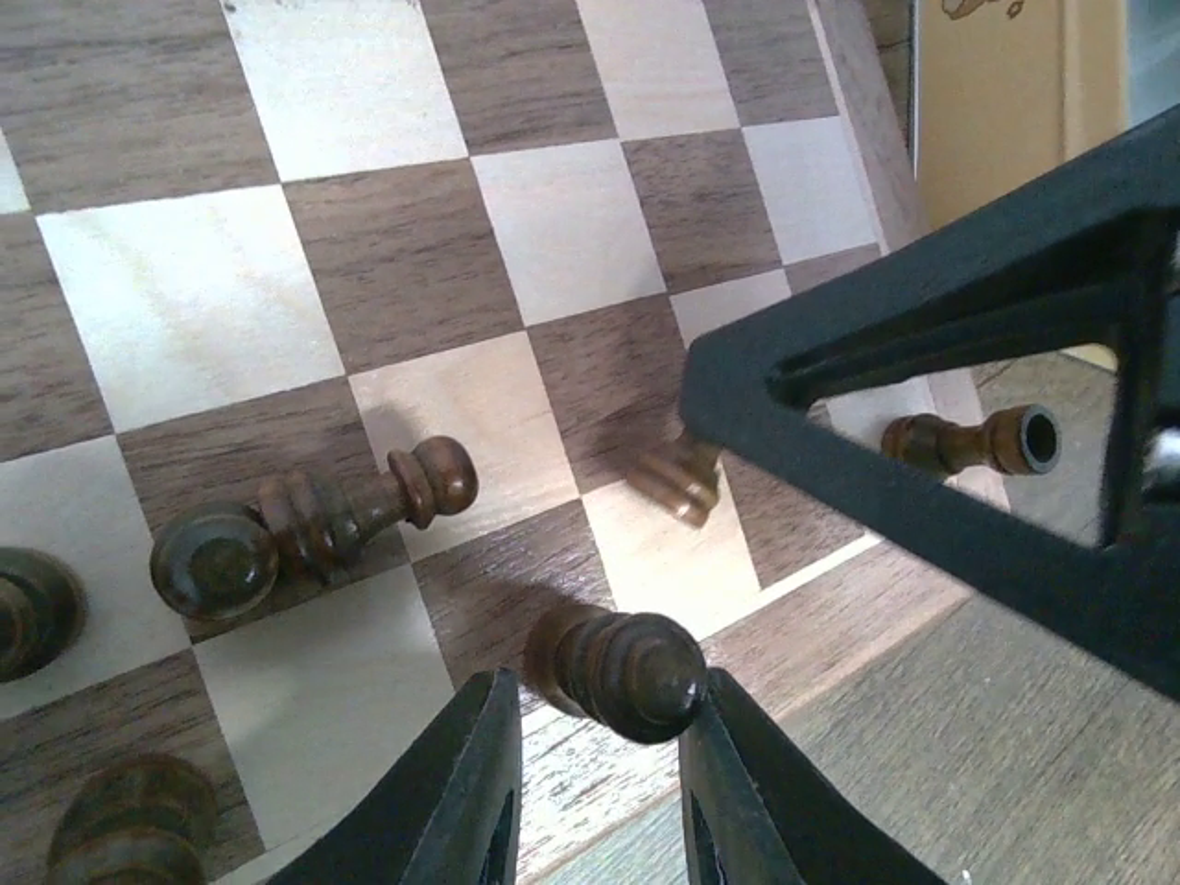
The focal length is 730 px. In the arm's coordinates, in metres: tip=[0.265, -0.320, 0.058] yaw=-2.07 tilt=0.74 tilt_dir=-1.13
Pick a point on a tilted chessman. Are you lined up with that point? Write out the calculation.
Tilted chessman: pixel (637, 668)
Spot straight below the gripper: (602, 711)
Error right in the picture ≈ -0.002 m
Error up in the picture ≈ 0.007 m
Picture right, in the arm's axes = (cos(yaw), sin(yaw)) = (cos(-2.07), sin(-2.07)) = (-0.479, -0.878)
Picture up, in the arm's axes = (-sin(yaw), cos(yaw)) = (0.878, -0.479)
Move = error right × picture right + error up × picture up = -0.002 × (-0.479, -0.878) + 0.007 × (0.878, -0.479) = (0.007, -0.002) m
Target = tip + move = (0.265, -0.320) + (0.007, -0.002) = (0.272, -0.322) m
Length of the move = √(0.007² + (-0.002)²) = 0.007 m
Lined up (within 0.02 m)? 0.007 < 0.02, so yes
